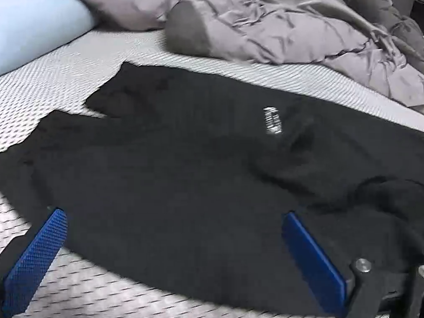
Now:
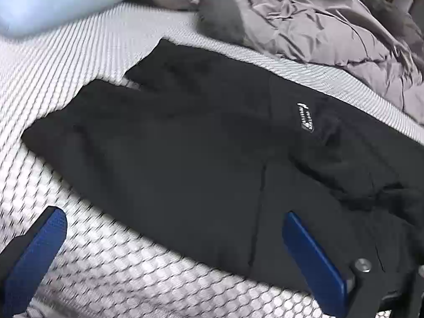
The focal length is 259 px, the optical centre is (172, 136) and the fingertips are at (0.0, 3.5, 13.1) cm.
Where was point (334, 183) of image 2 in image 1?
[303, 188]
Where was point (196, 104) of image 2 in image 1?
[152, 124]
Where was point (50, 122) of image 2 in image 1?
[5, 158]
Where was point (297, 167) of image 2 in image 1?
[258, 177]
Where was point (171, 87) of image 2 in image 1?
[128, 110]
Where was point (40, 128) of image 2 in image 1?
[0, 163]
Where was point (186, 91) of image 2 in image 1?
[143, 112]
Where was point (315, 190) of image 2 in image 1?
[283, 198]
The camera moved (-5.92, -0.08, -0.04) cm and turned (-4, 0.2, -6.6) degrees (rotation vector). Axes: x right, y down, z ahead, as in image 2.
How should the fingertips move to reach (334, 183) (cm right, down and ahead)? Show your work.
In image 1: (303, 188)
Lens distortion: too large to triangulate
Depth by eye ~ 28.7 cm
Right of the camera ~ 21.3 cm
Down from the camera ~ 6.1 cm
From the fingertips = (right, down, depth) - fingertips = (21.3, 6.1, 28.7) - (0.0, 3.5, 13.1) = (21.3, 2.6, 15.6) cm
Between the fingers? no
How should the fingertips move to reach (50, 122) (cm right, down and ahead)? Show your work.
In image 1: (5, 158)
Lens distortion: too large to triangulate
Depth by eye ~ 25.9 cm
Right of the camera ~ -13.3 cm
Down from the camera ~ -1.5 cm
From the fingertips = (right, down, depth) - fingertips = (-13.3, -1.5, 25.9) - (0.0, 3.5, 13.1) = (-13.3, -5.0, 12.8) cm
Between the fingers? no
